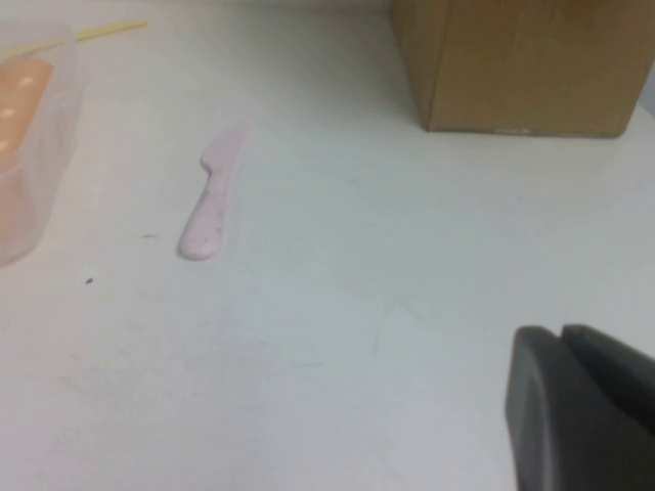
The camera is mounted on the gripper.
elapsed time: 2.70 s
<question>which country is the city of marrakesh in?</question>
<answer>marrakesh is in morocco.</answer>
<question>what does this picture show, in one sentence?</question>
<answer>a white table with a pink plastic knife on it, a clear container holding something orange on the left, and a brown box at the back right.</answer>
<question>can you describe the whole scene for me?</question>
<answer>a pale pink plastic knife lies on a white tabletop that has a few dark marks and scuffs. there's a clear container with something orange in it at the left edge, a thin yellow object behind it, and a brown cardboard box at the top right. a dark gripper part pokes in at the bottom right corner.</answer>
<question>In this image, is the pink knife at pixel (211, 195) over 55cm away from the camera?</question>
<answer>No.</answer>
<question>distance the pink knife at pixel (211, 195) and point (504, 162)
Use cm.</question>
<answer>21.4cm.</answer>
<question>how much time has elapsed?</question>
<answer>2.70 seconds have elapsed.</answer>
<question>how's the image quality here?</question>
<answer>a bit soft and hazy</answer>
